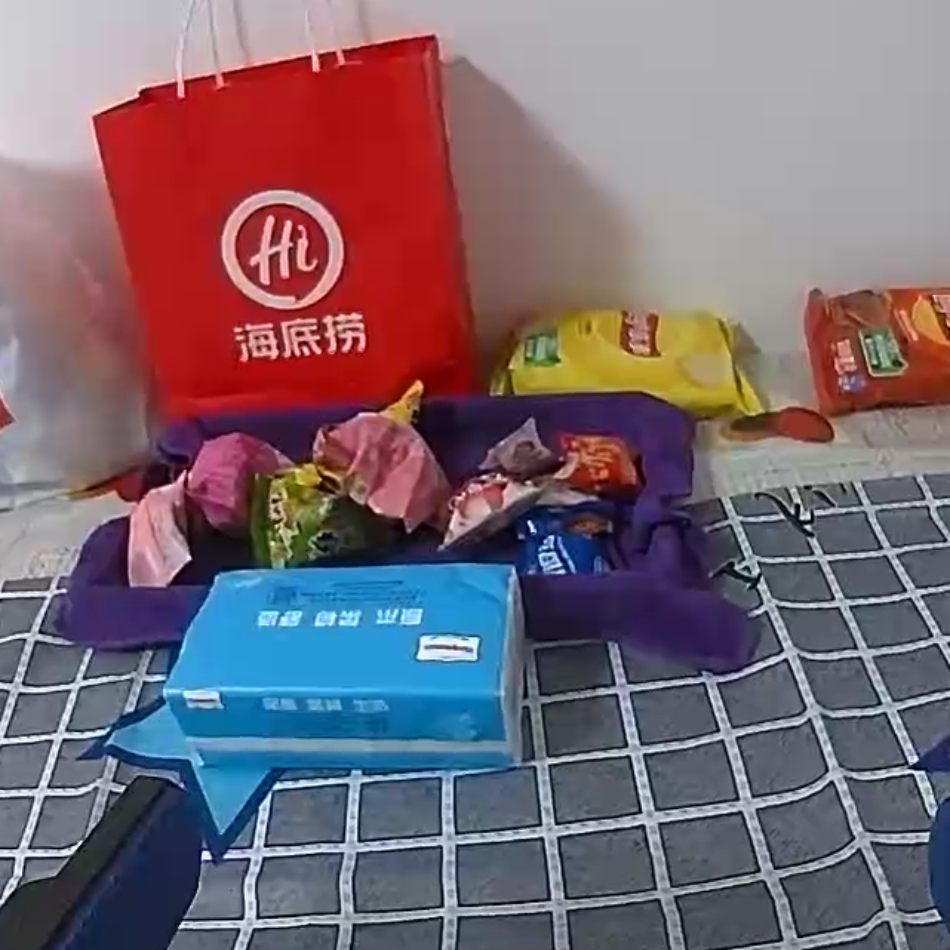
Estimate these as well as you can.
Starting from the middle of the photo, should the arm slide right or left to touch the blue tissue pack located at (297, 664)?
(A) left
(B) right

(A) left

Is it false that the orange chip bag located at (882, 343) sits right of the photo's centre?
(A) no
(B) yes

(A) no

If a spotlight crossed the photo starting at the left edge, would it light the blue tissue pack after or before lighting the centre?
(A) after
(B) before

(B) before

